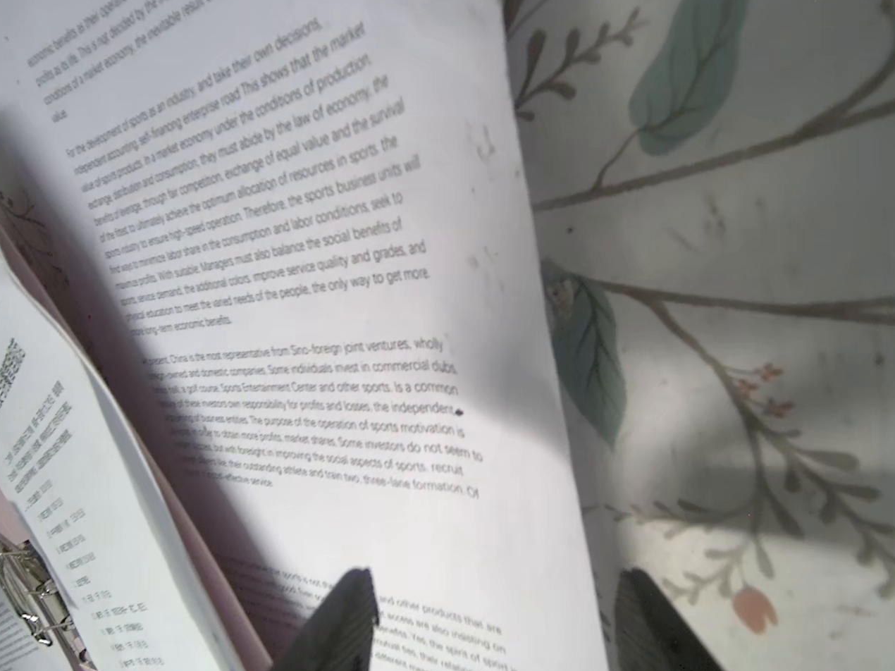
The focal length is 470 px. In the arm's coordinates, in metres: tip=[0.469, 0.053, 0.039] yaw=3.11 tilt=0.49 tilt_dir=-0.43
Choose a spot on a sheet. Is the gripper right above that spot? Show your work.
Sheet: at (241, 82)
Spot straight below the gripper: (540, 513)
Offset right in the image ~ -0.082 m
Offset up in the image ~ 0.097 m
Image right, in the arm's axes = (cos(yaw), sin(yaw)) = (cos(3.11), sin(3.11)) = (-1.000, 0.032)
Image up, in the arm's axes = (-sin(yaw), cos(yaw)) = (-0.032, -1.000)
Move = offset right * image right + offset up * image up = -0.082 * (-1.000, 0.032) + 0.097 * (-0.032, -1.000) = (0.079, -0.100) m
Target = tip + move = (0.469, 0.053) + (0.079, -0.100) = (0.548, -0.047) m
Distance to move = sqrt(0.079**2 + (-0.100)**2) = 0.127 m
Lined up (within 0.02 m)? 0.127 >= 0.02, so no
